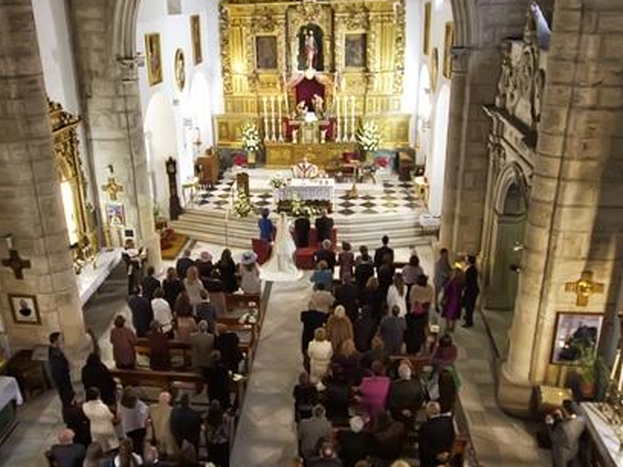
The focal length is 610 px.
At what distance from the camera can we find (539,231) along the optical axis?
759cm

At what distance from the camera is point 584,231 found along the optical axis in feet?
24.5

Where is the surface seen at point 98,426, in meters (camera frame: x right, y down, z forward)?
(-2.39, 2.14, 6.75)

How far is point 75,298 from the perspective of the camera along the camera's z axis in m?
9.00

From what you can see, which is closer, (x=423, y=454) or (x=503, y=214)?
(x=423, y=454)

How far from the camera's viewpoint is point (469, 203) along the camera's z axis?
11.8 metres

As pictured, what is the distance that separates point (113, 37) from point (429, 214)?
28.7ft

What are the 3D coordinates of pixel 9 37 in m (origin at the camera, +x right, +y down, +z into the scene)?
(-3.85, -2.50, 7.30)

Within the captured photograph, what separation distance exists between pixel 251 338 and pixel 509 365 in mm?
3699

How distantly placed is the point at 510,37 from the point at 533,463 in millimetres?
6713

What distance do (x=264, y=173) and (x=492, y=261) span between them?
10.8 m

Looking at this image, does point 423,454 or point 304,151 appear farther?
point 304,151

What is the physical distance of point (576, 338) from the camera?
798 cm

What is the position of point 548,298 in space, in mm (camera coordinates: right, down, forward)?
(2891, 776, 7855)

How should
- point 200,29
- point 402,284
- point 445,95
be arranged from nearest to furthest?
point 402,284 → point 445,95 → point 200,29

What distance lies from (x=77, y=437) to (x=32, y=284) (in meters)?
2.69

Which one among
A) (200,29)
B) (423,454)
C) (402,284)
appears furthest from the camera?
(200,29)

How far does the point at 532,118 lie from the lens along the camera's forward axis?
877 centimetres

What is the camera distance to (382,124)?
840 inches

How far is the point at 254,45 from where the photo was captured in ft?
69.0

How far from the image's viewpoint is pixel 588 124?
6.98 meters

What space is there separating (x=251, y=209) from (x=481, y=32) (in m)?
7.46

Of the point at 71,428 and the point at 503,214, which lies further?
the point at 503,214
